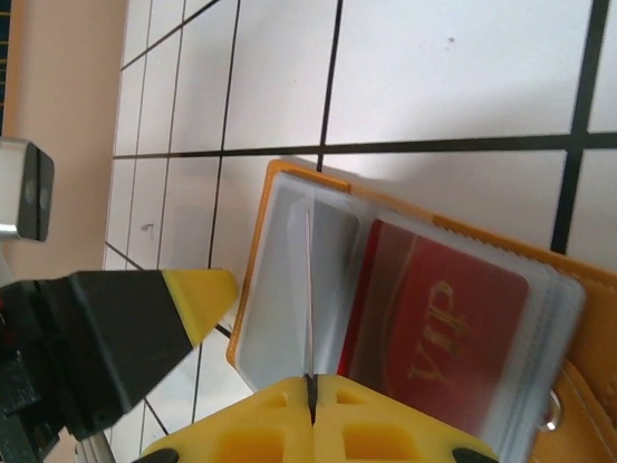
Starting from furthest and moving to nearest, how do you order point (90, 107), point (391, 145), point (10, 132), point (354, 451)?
point (90, 107) → point (10, 132) → point (391, 145) → point (354, 451)

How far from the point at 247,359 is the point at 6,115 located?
49.2 centimetres

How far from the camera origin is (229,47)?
0.266 metres

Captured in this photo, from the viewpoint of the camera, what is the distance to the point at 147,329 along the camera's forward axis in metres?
0.177

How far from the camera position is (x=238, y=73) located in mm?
254

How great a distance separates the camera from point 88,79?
552 millimetres

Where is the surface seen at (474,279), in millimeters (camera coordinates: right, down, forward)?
(41, 12, 108)

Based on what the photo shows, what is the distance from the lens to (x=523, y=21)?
0.116 metres

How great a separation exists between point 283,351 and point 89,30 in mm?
546

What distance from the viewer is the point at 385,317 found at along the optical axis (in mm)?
130

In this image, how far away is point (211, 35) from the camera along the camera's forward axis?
0.290 m

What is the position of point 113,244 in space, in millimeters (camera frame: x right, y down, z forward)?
(-217, 15, 485)

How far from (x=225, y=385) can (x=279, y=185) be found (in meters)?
0.122

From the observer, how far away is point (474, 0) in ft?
0.421

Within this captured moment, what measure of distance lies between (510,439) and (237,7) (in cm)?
25.7

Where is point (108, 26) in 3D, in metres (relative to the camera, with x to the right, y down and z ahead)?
(-0.254, -0.261, 0.558)

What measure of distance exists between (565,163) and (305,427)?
0.086 m

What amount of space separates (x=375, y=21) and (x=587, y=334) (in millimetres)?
125

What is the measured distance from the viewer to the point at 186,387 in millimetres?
287

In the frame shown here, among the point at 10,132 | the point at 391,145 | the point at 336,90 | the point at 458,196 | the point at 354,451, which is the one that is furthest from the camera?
the point at 10,132

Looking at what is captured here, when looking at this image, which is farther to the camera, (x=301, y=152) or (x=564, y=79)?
(x=301, y=152)

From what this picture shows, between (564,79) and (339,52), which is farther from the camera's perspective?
(339,52)

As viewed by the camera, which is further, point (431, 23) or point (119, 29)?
point (119, 29)
